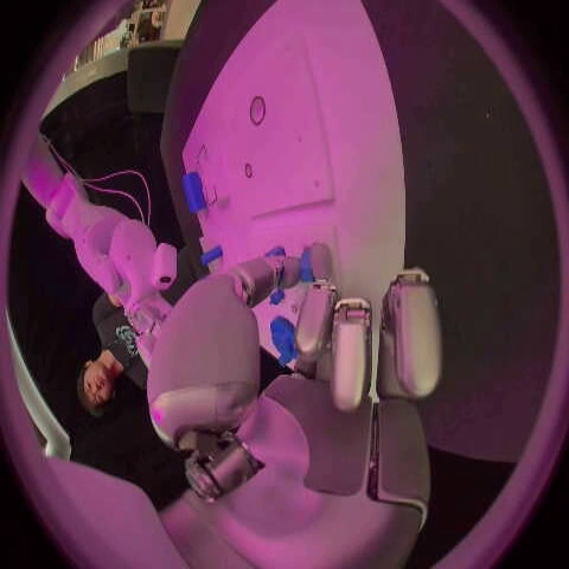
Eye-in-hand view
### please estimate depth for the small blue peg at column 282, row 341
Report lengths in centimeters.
Roughly 21.5cm

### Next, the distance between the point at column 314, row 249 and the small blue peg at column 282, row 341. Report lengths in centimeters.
Roughly 12.7cm

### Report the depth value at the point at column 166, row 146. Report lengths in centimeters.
Roughly 36.6cm

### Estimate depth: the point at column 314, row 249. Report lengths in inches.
Roughly 4.9in

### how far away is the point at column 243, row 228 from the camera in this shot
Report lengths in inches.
Roughly 7.7in

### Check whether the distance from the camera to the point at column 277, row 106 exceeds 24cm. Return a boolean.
False

